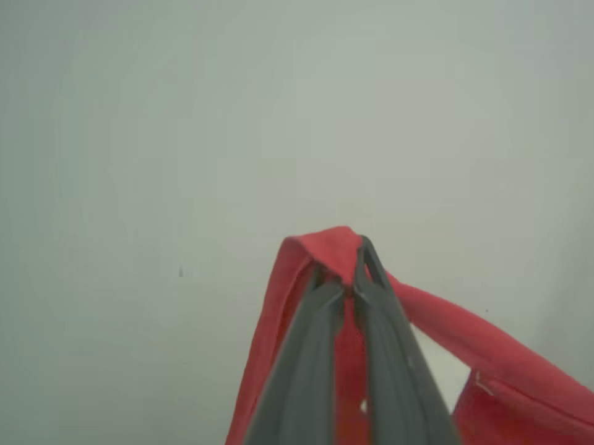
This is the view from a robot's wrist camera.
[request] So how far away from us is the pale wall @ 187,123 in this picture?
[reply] About 32.9 centimetres.
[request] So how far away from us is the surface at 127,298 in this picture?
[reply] About 35.1 centimetres.
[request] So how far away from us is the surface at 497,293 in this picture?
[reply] About 50.7 centimetres.
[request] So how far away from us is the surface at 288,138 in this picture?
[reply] About 35.6 centimetres.
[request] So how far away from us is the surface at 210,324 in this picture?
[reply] About 38.1 centimetres.
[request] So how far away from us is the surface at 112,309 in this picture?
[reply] About 34.8 centimetres.
